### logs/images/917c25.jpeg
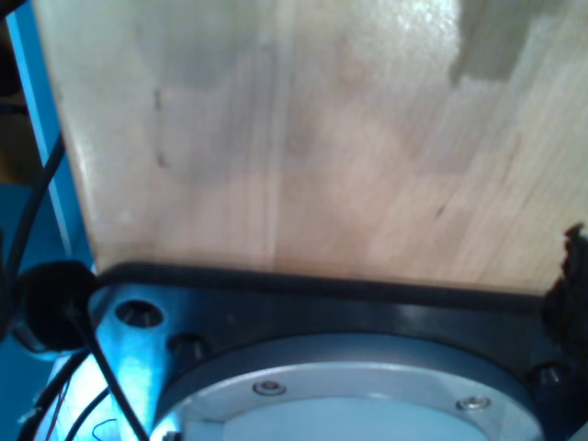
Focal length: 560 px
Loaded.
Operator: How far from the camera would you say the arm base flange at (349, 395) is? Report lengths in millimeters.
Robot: around 143 mm
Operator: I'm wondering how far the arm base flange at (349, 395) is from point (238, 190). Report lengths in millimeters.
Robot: around 65 mm
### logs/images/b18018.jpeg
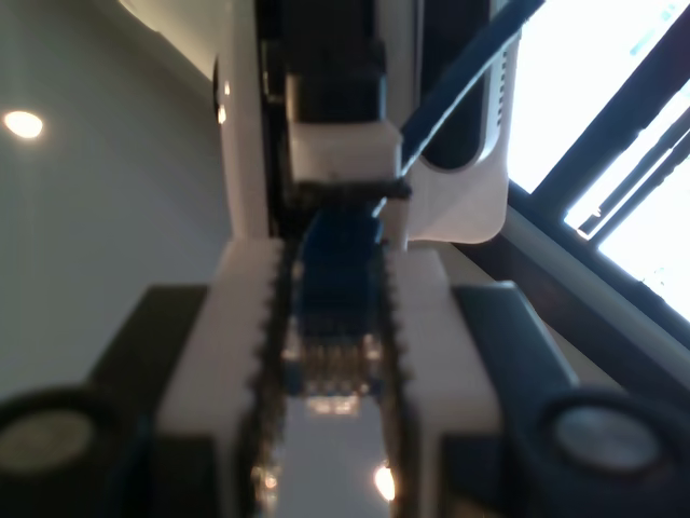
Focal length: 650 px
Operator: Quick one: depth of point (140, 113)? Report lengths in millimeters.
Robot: around 2396 mm
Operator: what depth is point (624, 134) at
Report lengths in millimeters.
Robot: around 2469 mm
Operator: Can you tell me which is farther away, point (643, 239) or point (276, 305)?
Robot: point (643, 239)
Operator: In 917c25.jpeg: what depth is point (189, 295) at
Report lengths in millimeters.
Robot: around 128 mm
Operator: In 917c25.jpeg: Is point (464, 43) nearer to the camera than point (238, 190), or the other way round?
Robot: point (464, 43)
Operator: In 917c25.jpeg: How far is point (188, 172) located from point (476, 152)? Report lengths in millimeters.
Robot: around 54 mm
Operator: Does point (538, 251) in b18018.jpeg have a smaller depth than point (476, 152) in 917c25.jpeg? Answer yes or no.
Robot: no
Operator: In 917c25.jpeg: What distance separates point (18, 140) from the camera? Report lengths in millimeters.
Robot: around 1037 mm
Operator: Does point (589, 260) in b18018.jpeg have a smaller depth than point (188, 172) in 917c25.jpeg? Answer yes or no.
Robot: no
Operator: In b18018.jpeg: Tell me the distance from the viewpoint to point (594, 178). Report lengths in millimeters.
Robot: around 2538 mm
